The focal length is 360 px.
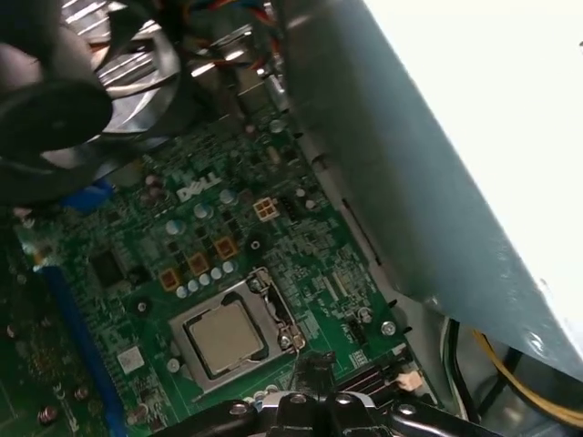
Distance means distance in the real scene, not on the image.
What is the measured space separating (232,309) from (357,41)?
0.507 ft

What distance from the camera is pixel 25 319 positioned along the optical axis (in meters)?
0.174

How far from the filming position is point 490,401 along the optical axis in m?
0.202

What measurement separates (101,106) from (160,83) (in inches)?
1.07

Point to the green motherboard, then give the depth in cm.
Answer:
(301, 264), 20.6 cm

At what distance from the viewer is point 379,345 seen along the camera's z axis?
200 millimetres

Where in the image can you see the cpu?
(220, 340)

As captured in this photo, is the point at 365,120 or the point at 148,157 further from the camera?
the point at 148,157

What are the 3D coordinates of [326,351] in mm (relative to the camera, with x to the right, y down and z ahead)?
(20, 72, 201)

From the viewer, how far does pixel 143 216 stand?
0.212 meters

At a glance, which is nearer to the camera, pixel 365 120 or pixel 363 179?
pixel 365 120

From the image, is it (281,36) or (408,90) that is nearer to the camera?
(408,90)

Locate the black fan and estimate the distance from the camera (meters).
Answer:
(55,101), 0.106 meters

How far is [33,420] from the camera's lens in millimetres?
152

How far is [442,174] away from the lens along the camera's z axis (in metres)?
0.075

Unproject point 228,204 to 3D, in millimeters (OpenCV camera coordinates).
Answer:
(-36, -11, 210)

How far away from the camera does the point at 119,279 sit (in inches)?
8.20

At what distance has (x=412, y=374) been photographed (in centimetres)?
18.2

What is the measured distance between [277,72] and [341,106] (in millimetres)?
98

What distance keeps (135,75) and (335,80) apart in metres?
0.096
